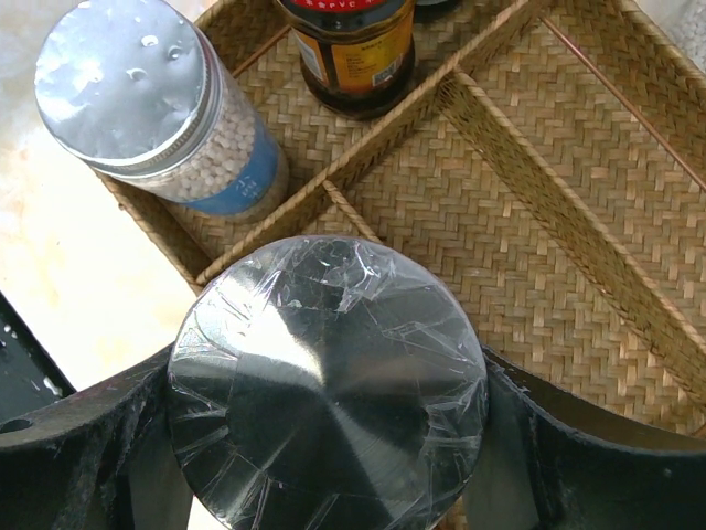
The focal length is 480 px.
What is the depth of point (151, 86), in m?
0.148
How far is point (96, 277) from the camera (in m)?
0.309
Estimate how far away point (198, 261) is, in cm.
27.5
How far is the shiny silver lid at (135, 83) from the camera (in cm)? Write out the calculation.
Physical size: about 5.6 cm
Opposite edges: (35, 83), (205, 83)
Apparent size = 205 - 35 = 170 px
Depth = focal length * physical size / apparent size = 480 * 5.6 / 170 = 15.8 cm
